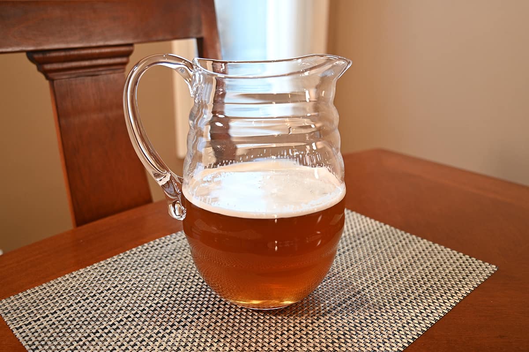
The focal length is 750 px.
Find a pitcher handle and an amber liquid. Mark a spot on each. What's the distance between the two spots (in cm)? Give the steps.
Pitcher handle: at (140, 135), depth ≈ 66.6 cm
Amber liquid: at (262, 254), depth ≈ 60.7 cm
Offset in the image plane ≈ 14.8 cm
Depth offset = 66.6 - 60.7 = 5.9 cm
Total distance = sqrt(offset in the image plane^2 + depth offset^2) = sqrt(14.8^2 + 5.9^2) = 15.9 cm
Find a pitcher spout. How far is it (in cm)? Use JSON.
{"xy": [335, 65], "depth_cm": 64.7}
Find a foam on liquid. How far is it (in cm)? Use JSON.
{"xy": [264, 189], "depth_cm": 62.6}
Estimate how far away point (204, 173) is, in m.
0.643
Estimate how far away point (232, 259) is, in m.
0.615
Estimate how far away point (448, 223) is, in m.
0.846
